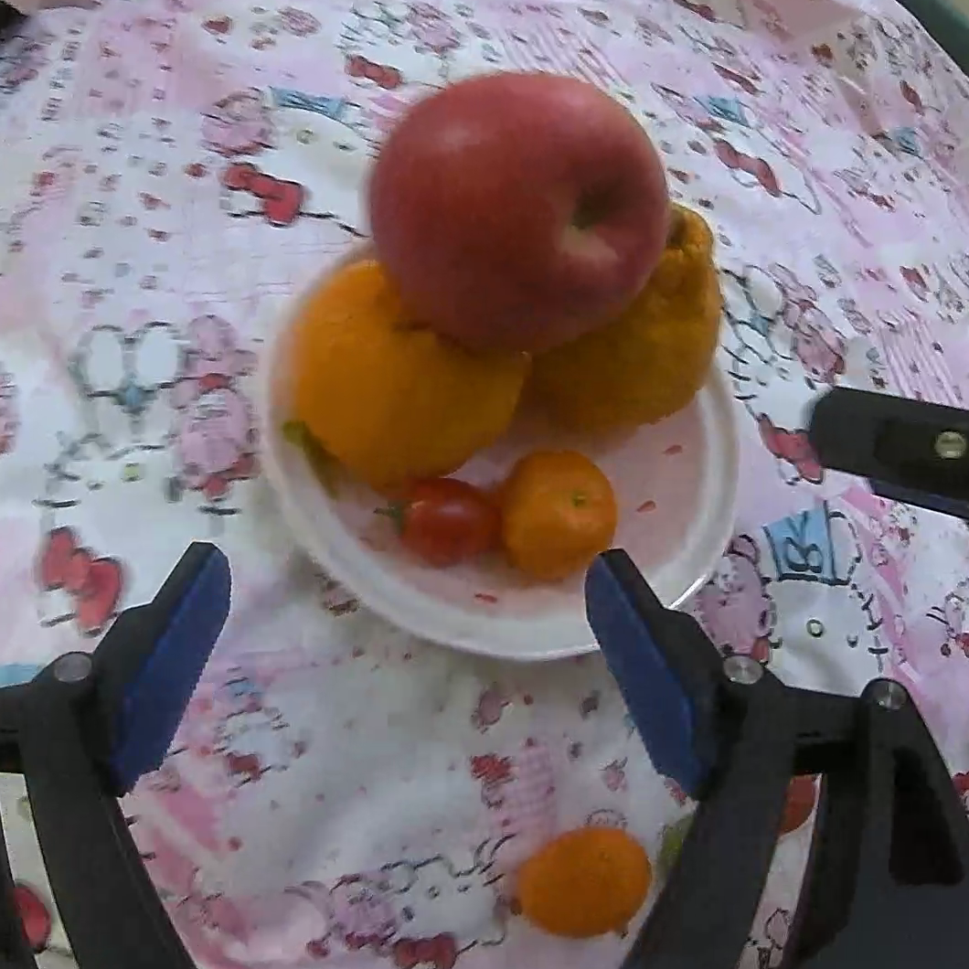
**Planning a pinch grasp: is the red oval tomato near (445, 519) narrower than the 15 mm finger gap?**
No.

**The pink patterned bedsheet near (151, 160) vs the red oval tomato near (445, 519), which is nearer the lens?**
Of the pink patterned bedsheet near (151, 160) and the red oval tomato near (445, 519), the one in front from the camera's view is the red oval tomato.

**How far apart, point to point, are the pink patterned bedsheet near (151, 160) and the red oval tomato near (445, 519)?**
A string stretched from the pink patterned bedsheet near (151, 160) to the red oval tomato near (445, 519) would measure 25.6 cm.

